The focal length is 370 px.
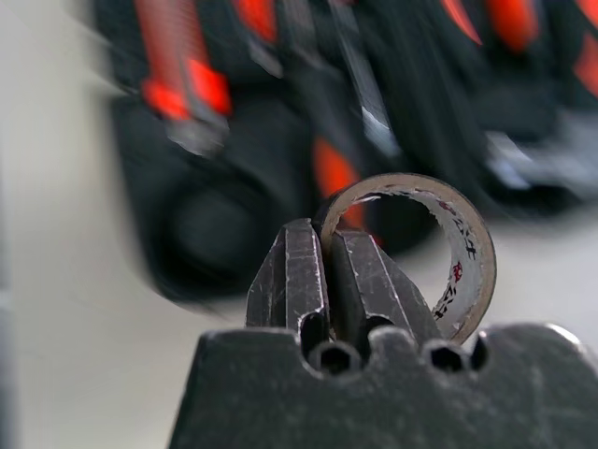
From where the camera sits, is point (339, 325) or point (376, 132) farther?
point (376, 132)

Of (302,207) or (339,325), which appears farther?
(302,207)

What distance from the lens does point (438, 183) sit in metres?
0.107

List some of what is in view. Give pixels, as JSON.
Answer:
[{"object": "tape roll", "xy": [411, 247]}]

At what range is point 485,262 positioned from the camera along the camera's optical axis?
102 millimetres

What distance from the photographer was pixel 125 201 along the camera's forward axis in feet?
0.518

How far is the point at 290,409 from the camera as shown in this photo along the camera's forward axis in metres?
0.049

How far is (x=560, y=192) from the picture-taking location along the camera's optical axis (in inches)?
6.74

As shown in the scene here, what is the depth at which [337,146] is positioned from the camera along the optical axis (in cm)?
17.0

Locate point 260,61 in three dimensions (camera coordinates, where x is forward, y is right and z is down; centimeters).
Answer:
(17.7, -1.7, -7.8)

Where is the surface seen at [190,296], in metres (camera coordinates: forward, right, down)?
(0.156, -0.045, 0.031)

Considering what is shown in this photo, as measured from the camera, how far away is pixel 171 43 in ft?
0.564

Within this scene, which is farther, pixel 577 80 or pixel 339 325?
pixel 577 80

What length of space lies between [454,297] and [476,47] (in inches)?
5.12

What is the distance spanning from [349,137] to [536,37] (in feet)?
0.346

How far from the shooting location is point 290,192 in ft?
0.544

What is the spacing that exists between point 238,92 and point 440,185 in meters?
0.109

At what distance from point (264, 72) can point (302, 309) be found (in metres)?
0.145
